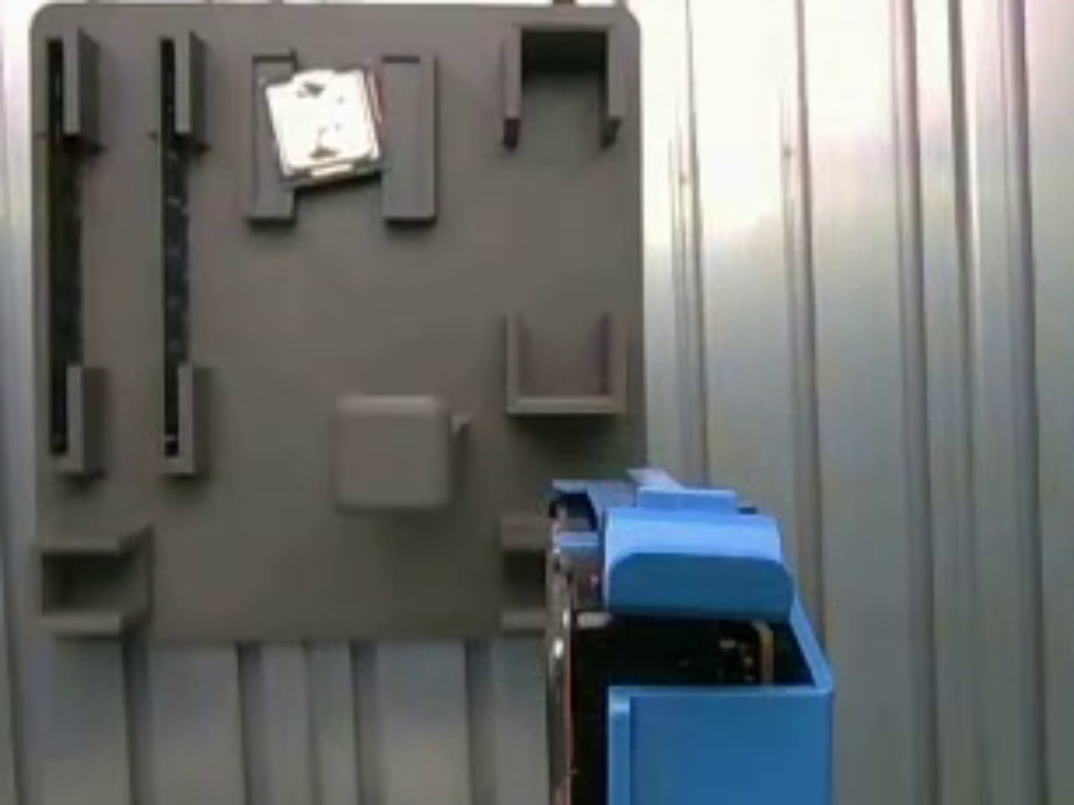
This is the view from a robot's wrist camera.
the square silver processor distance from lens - 0.460 m
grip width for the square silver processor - 0.035 m
